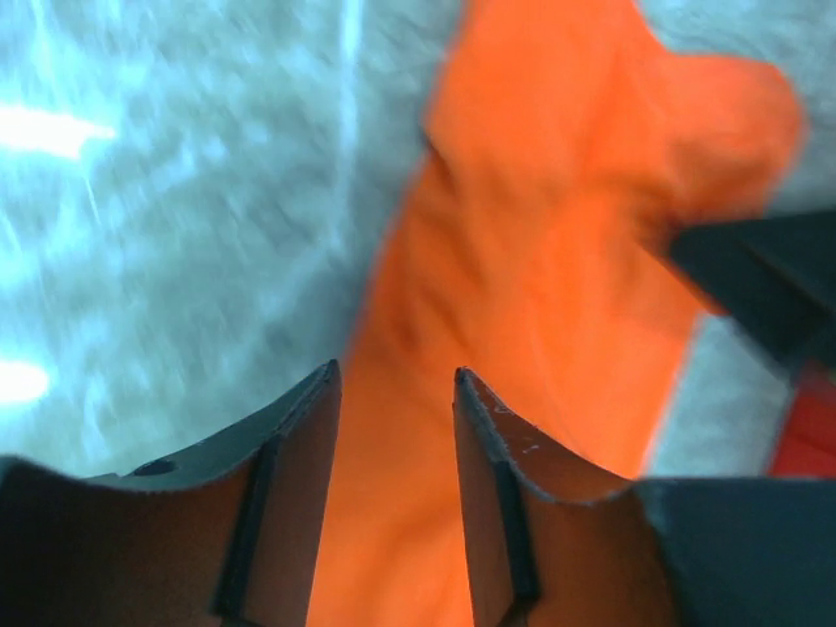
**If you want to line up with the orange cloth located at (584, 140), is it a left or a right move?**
Right.

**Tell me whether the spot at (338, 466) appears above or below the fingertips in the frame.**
Below.

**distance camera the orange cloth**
8.3 inches.

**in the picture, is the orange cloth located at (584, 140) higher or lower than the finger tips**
Higher.

